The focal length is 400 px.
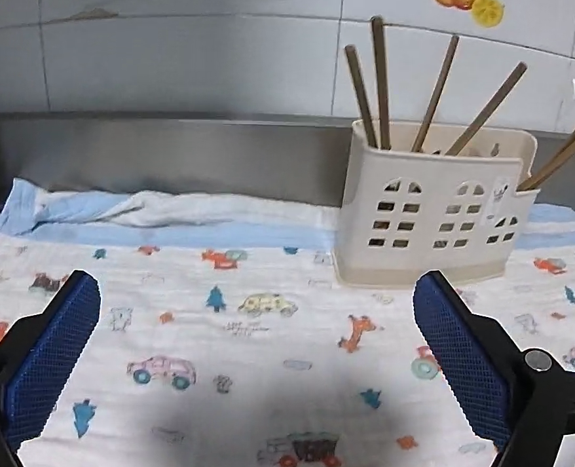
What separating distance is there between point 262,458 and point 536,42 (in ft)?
1.711

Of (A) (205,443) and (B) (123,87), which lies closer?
(A) (205,443)

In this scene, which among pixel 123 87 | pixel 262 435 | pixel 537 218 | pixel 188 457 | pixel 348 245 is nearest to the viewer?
pixel 188 457

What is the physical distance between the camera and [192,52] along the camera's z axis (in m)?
0.380

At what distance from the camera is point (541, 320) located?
0.344 metres

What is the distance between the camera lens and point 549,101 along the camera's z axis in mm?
442

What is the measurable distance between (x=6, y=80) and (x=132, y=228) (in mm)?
241

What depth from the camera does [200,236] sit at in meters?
0.424

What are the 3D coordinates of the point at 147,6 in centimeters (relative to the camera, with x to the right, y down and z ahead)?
(-14.2, -22.7, 34.6)

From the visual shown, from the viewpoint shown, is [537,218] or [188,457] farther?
[537,218]

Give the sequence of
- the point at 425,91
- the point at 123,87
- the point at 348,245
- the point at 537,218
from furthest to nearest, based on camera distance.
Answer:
the point at 537,218
the point at 425,91
the point at 123,87
the point at 348,245

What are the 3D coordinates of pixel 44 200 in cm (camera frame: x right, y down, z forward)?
(-28.3, -2.9, 41.2)

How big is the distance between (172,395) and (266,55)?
33.2 cm

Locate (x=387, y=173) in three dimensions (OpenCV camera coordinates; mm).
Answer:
(79, -46, 310)

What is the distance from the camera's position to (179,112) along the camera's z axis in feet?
1.358

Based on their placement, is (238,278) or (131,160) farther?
(131,160)

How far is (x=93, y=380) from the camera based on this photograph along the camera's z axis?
268 mm

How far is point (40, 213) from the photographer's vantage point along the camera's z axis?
1.321 ft

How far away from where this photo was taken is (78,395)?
0.254 meters

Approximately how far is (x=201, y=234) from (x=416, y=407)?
27.5 centimetres

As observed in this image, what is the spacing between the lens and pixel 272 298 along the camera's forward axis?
36.2cm

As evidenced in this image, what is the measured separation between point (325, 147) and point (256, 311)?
0.624 feet

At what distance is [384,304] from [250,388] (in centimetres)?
14.9
